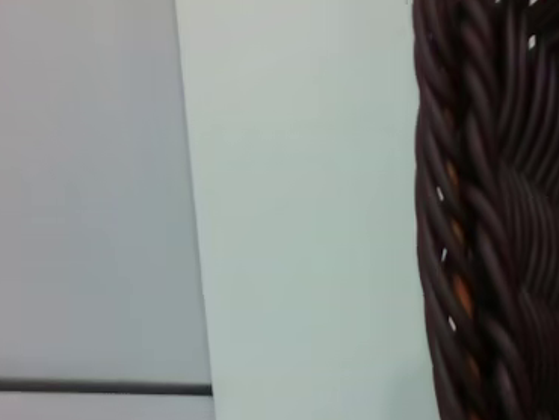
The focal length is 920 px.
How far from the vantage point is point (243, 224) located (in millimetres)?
360

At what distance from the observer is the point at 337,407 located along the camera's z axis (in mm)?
334

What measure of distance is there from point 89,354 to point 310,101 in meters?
0.127

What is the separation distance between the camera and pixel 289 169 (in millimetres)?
356

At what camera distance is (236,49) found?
0.375 metres

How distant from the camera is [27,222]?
29.3cm

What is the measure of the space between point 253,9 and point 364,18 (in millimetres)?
48

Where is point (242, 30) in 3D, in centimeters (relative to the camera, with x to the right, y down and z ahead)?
(-1.5, -7.1, 37.5)

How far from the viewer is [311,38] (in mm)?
361

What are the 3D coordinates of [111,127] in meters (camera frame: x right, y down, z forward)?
(-0.061, -0.030, 0.339)

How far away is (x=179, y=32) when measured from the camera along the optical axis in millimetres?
383

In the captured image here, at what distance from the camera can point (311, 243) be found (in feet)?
1.139

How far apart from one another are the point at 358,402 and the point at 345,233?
6.3 centimetres

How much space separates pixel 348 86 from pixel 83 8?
10.0cm

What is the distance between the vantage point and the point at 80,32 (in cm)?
33.4

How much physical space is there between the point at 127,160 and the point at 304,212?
0.225ft

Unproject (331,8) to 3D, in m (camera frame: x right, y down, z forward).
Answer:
(0.020, -0.077, 0.359)

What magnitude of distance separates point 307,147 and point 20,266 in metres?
0.121
